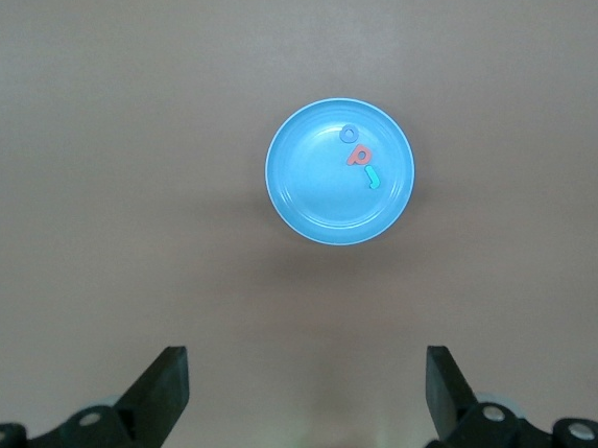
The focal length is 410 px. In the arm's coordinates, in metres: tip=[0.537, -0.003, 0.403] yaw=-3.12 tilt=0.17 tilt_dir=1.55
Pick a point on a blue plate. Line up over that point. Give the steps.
Blue plate: at (338, 160)
Going straight down, the gripper lands at: (328, 173)
Error right in the picture ≈ 0.014 m
Error up in the picture ≈ 0.018 m
Picture right, in the arm's axes = (cos(yaw), sin(yaw)) = (cos(-3.12), sin(-3.12)) = (-1.000, -0.022)
Picture up, in the arm's axes = (-sin(yaw), cos(yaw)) = (0.022, -1.000)
Move = error right * picture right + error up * picture up = 0.014 * (-1.000, -0.022) + 0.018 * (0.022, -1.000) = (-0.014, -0.018) m
New position = tip + move = (0.537, -0.003) + (-0.014, -0.018) = (0.523, -0.021) m
Length of the move = sqrt((-0.014)^2 + (-0.018)^2) = 0.023 m
Lined up already (within 0.02 m)? 0.023 >= 0.02, so no
